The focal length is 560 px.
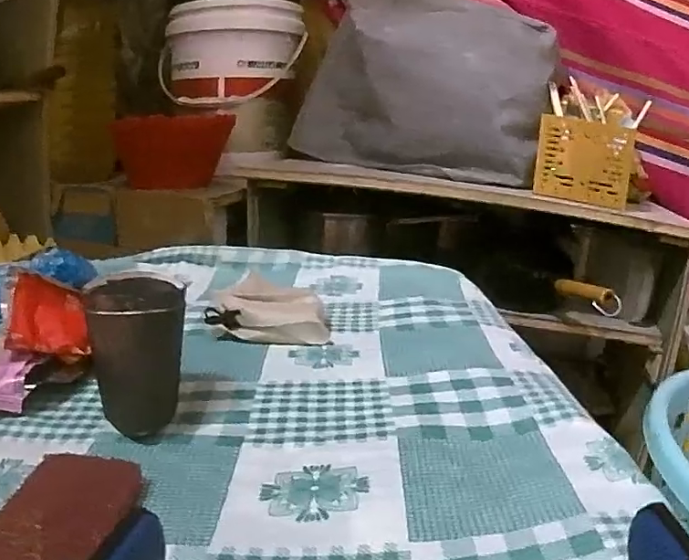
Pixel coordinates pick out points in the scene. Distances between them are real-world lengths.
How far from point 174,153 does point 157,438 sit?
0.72 metres

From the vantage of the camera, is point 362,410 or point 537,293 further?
point 537,293

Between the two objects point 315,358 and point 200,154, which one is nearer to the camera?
point 315,358

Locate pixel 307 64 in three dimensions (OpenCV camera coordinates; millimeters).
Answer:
(-84, -465, 1153)

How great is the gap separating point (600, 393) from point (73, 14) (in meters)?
1.30

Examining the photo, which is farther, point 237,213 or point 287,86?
point 287,86

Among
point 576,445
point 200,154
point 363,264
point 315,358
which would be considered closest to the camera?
point 576,445

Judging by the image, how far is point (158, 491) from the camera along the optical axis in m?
0.23

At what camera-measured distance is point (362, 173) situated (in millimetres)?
933

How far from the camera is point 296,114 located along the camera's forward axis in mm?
1159

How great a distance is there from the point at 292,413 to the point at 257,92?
895mm

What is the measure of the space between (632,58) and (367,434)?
3.479 feet

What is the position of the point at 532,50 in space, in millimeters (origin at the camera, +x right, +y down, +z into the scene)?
(297, -382, 832)

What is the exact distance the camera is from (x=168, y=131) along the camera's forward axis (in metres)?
0.89

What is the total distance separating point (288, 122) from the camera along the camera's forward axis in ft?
3.77

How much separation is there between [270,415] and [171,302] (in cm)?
8.3

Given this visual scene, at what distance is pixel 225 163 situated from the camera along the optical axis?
1.05m

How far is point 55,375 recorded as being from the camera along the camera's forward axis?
310 mm

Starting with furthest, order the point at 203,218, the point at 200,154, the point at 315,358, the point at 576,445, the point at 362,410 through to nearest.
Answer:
1. the point at 200,154
2. the point at 203,218
3. the point at 315,358
4. the point at 362,410
5. the point at 576,445

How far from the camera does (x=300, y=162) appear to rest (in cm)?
105.4

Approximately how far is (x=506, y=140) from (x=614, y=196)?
0.20m

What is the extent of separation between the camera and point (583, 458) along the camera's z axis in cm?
25.6

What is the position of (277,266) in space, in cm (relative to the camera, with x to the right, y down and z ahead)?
(-6.6, -1.4, 55.8)
